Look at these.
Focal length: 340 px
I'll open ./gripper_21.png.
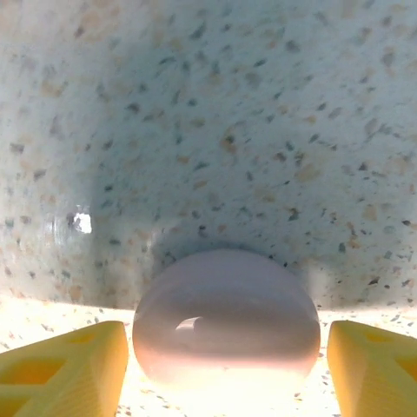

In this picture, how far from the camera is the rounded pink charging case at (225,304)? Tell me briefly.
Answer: 79 millimetres, roughly.
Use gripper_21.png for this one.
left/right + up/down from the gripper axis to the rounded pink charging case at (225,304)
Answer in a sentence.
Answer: That's 1 millimetre to the left and 18 millimetres up.
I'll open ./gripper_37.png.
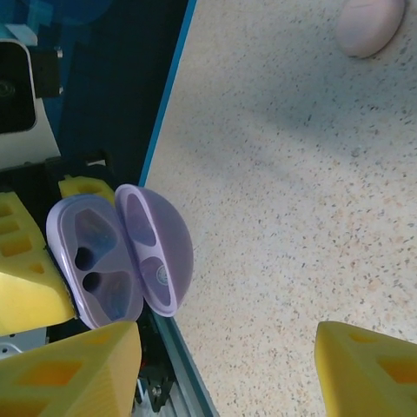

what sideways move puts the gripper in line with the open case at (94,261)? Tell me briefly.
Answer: Just about 44 millimetres to the left.
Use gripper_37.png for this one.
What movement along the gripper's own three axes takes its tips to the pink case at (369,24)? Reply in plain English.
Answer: Looks like 96 millimetres to the right, 85 millimetres up and 189 millimetres forward.
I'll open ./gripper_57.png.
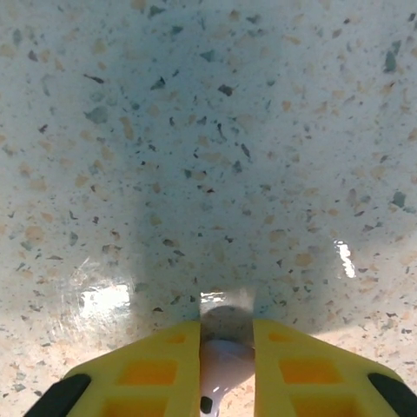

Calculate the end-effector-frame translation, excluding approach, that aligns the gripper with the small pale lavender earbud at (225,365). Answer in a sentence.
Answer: The offset is 0 millimetres to the left and 3 millimetres down.
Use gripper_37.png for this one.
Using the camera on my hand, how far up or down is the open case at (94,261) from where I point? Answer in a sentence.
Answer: Go 7 millimetres up.
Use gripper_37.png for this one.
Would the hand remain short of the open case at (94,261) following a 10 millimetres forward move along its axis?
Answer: Yes
